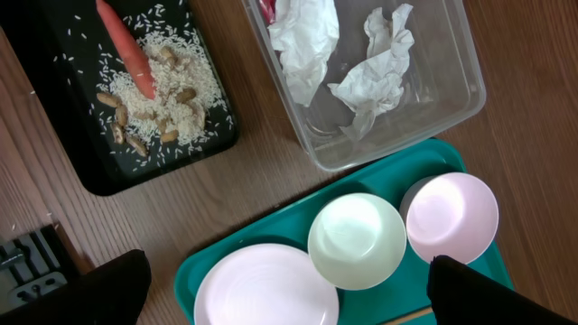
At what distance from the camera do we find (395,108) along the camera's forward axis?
379 mm

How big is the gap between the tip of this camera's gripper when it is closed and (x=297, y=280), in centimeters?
32.4

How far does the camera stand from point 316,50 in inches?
12.62

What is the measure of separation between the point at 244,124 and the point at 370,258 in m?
0.238

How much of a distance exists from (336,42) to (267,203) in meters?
0.211

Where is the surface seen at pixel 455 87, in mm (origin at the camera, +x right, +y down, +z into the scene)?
(175, -82, 310)

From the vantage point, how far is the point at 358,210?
1.251 feet

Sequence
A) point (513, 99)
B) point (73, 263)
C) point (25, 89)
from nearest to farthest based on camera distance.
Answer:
point (25, 89) → point (73, 263) → point (513, 99)

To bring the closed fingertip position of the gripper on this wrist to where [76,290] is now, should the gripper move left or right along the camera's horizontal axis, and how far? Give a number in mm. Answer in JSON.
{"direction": "left", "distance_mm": 47}

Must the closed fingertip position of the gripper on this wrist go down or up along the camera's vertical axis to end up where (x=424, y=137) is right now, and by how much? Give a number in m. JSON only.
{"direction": "up", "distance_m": 0.059}

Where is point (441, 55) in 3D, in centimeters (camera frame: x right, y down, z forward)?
(16.2, -11.7, 31.5)

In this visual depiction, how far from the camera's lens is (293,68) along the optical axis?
1.045 feet

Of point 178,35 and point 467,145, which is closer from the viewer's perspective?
point 178,35

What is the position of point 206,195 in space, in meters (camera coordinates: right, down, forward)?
(-0.108, 0.040, 0.373)

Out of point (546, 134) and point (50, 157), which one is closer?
point (50, 157)

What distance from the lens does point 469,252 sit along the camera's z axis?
37.6 cm

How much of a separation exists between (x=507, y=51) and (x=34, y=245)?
64.6 cm

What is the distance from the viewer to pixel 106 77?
0.342 metres

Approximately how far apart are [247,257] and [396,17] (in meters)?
0.336

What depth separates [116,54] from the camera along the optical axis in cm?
34.0

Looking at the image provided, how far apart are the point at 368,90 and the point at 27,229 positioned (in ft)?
1.463

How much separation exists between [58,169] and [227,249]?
8.91 inches

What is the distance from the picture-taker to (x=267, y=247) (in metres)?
0.380

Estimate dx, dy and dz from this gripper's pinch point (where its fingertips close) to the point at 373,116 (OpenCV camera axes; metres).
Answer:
(0.098, -0.089, 0.250)

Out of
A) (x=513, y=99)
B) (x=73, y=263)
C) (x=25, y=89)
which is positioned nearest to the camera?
(x=25, y=89)

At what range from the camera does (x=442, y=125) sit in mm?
284
